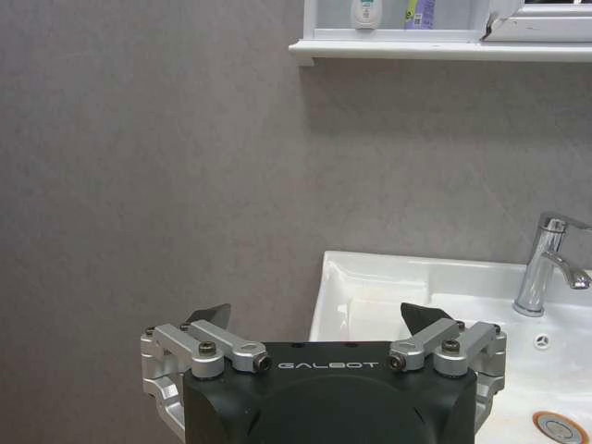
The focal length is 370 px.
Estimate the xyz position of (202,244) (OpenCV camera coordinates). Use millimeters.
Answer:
(-210, 39, 806)

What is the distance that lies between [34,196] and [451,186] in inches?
35.35

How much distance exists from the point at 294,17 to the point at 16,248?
81.6 centimetres

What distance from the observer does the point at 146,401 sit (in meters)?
0.945

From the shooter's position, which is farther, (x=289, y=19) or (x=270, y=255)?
(x=270, y=255)

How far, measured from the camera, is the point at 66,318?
2.949 feet

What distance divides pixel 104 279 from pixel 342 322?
1.890 feet

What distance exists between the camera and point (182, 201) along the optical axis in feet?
2.562

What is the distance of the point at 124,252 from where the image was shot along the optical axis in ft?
2.722

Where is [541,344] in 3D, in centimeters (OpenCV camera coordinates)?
(42.9, 20.6, 62.8)

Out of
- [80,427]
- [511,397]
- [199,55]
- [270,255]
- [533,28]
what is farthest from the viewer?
[80,427]

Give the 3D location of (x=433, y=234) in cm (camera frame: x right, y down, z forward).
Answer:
(27.6, 1.5, 73.3)

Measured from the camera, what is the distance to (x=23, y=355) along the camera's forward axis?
0.945 metres

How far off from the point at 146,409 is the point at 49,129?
2.399ft

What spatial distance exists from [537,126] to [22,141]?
3.403ft

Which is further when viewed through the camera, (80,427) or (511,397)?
(80,427)

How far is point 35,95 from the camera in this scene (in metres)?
0.743

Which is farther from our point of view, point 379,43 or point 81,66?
point 81,66

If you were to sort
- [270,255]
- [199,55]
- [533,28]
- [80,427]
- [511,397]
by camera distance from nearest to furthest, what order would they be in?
[533,28], [511,397], [199,55], [270,255], [80,427]

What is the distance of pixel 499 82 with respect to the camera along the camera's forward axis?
0.642 m

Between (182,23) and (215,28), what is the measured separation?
0.063m

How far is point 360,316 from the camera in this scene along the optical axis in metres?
0.671

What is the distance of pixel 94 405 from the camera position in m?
0.976
